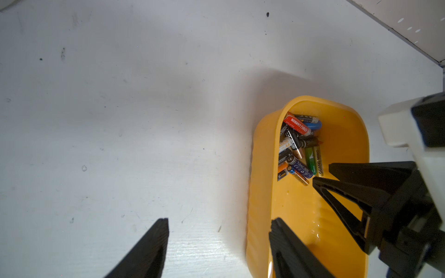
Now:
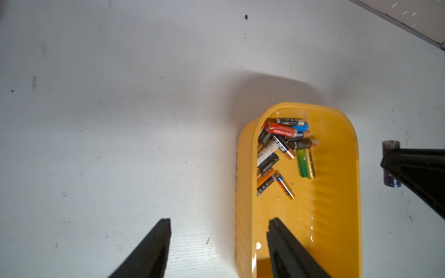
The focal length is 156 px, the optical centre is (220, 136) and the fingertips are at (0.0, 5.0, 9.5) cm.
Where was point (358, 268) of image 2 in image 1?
[364, 266]
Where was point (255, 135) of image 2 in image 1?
[279, 123]
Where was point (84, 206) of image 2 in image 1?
[102, 182]
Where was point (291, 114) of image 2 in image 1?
[306, 111]
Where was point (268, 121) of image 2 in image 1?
[288, 113]
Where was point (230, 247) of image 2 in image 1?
[240, 237]
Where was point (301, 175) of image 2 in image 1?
[309, 172]
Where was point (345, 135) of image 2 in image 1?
[356, 134]
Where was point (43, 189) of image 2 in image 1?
[63, 161]
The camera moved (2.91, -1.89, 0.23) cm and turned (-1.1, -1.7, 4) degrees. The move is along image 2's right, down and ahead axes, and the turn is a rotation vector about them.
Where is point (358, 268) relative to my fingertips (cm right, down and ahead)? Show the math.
Same point in image 1: (364, 266)
Lens distortion: small
Without the rotation = (364, 266) rotated by (1.1, 1.7, -4) degrees = (379, 254)
Shift in x = 379 - 358 = 21 px
Pixels from centre = 379 - 220 = 159 px
Depth = (focal length × move right - pixels from centre × move ahead) / shift = (156 × 2.91 - 159 × 0.23) / 21 = (453.96 - 36.57) / 21 = 417.39 / 21 = 19.9 cm
Right of the camera ≈ 17.7 cm
Down from the camera ≈ 15.9 cm
From the fingertips = (right, down, depth) - fingertips = (17.7, 15.9, 19.9) - (0.0, 5.0, 9.5) = (17.7, 10.9, 10.4) cm
Between the fingers? no
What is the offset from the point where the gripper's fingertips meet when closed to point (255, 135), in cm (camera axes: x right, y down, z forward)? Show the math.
Same point in image 1: (279, 123)
Lens distortion: small
Without the rotation = (279, 123) rotated by (1.1, 1.7, -4) degrees = (283, 116)
Shift in x = 283 - 255 = 28 px
Pixels from centre = 283 - 220 = 63 px
Depth = (focal length × move right - pixels from centre × move ahead) / shift = (156 × 2.91 - 63 × 0.23) / 28 = (453.96 - 14.49) / 28 = 439.47 / 28 = 15.7 cm
Right of the camera = (x - centre x) × depth / focal length = (255 - 220) × 15.7 / 156 = 3.5 cm
Down from the camera = (y - centre y) × depth / focal length = (135 - 136) × 15.7 / 156 = -0.1 cm
From the fingertips = (right, down, depth) - fingertips = (3.5, -0.1, 15.7) - (0.0, 5.0, 9.5) = (3.5, -5.1, 6.2) cm
Between the fingers? no
